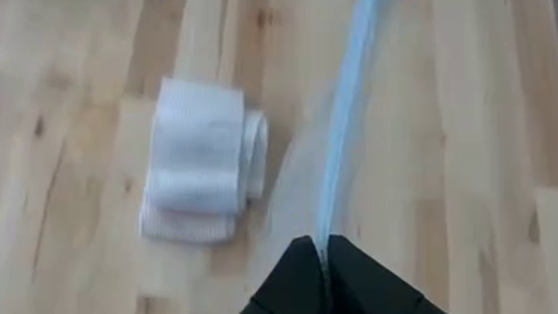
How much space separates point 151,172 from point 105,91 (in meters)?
0.112

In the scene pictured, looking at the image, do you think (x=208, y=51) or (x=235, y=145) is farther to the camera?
(x=208, y=51)

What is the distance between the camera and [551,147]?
47.7cm

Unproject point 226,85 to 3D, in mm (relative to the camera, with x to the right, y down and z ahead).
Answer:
(-51, -69, 475)

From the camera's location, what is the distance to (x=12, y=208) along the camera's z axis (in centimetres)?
41.2

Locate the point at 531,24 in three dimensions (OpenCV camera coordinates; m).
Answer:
(0.274, -0.143, 0.534)

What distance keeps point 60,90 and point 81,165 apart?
81 millimetres

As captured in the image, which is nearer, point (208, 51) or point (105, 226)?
point (105, 226)

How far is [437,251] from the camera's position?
16.88 inches

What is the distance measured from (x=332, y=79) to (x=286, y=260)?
412mm

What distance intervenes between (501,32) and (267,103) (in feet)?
0.886

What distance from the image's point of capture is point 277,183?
1.446ft

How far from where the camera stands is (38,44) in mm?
476

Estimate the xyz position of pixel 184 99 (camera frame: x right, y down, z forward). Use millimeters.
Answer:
(-83, -50, 429)

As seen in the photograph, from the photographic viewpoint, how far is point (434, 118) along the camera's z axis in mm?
480

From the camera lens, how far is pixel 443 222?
44.0 centimetres

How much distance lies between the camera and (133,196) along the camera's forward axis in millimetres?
425

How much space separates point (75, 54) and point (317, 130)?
0.814 ft

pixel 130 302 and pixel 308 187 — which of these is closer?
pixel 130 302

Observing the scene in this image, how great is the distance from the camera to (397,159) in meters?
0.460

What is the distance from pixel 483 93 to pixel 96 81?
384 millimetres
